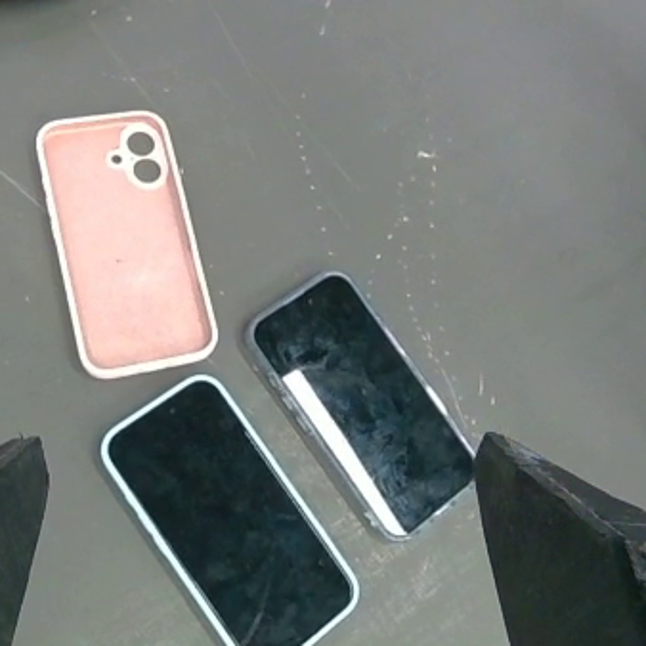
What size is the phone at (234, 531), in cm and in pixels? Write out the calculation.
True span ≈ 15.2 cm
Endpoints: (147, 405), (313, 644)
Apparent span = sqrt((313 - 147)^2 + (644 - 405)^2) = 291 px
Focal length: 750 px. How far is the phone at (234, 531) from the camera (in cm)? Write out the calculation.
Distance = focal length * true span / apparent span = 750 * 15.2 / 291 = 39.2 cm
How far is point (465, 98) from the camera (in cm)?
50.3
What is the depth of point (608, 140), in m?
0.52
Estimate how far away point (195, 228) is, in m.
0.44
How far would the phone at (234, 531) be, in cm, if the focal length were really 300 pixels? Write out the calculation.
Distance = focal length * true span / apparent span = 300 * 15.2 / 291 = 15.7 cm
